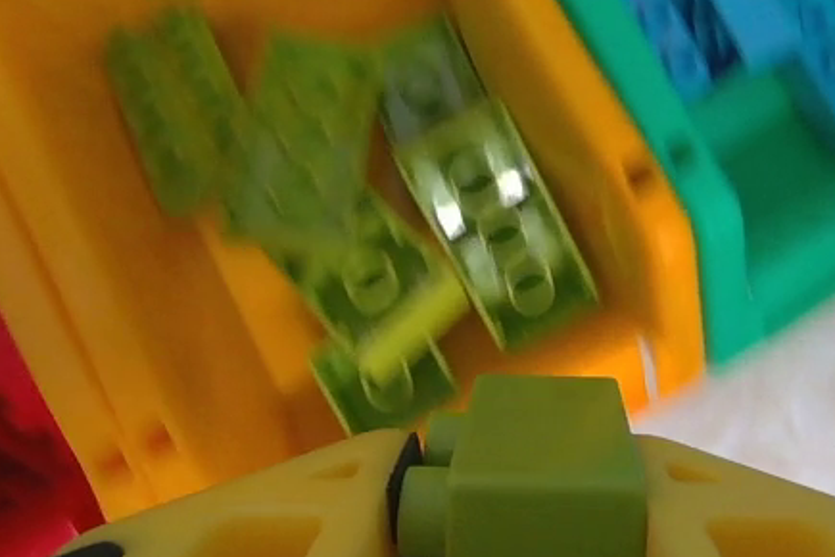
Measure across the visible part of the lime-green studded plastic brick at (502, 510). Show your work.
Real size ≈ 2.5 cm
Edge pixels: (399, 507), (646, 515)
Size in pixels = √((646 − 399)² + (515 − 507)²) = 247 px
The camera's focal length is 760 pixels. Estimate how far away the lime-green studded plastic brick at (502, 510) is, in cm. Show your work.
Distance = focal length × real size ÷ size in pixels = 760 × 2.5 ÷ 247 = 7.7 cm
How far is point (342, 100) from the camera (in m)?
0.21
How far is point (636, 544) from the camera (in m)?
0.07
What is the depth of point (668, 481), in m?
0.08
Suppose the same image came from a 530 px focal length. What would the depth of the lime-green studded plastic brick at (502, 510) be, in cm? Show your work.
Distance = focal length × real size ÷ size in pixels = 530 × 2.5 ÷ 247 = 5.4 cm
